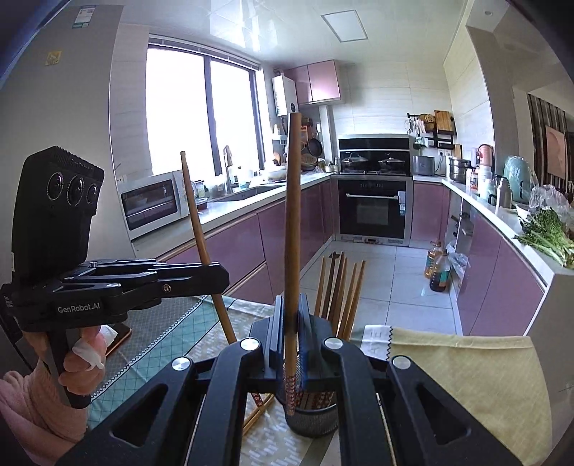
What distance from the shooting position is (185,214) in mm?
1024

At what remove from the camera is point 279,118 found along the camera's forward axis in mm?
2290

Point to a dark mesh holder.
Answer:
(312, 419)

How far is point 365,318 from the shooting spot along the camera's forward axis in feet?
4.572

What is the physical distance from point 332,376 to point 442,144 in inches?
116.34

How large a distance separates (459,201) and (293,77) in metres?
2.422

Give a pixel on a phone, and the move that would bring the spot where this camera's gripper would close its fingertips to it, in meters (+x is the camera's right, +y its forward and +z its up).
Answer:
(120,335), offset (-0.400, 0.251, -0.172)

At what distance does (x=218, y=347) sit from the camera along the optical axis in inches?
14.68

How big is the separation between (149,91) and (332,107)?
224.8cm

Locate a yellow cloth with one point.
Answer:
[466, 376]

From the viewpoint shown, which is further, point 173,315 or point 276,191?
point 276,191

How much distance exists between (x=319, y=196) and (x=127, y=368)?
207.3 cm

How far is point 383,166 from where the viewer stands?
84.44 inches

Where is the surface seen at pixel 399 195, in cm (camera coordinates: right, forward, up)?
(117.0, 205.8, 55.2)

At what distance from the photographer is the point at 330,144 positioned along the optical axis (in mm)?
2640

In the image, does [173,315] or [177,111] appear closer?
[173,315]

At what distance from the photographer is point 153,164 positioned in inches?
48.51

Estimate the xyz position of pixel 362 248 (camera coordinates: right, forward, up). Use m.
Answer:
(0.817, 2.347, -0.010)

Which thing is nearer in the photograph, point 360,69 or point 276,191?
point 276,191

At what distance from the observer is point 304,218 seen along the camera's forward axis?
187.5cm
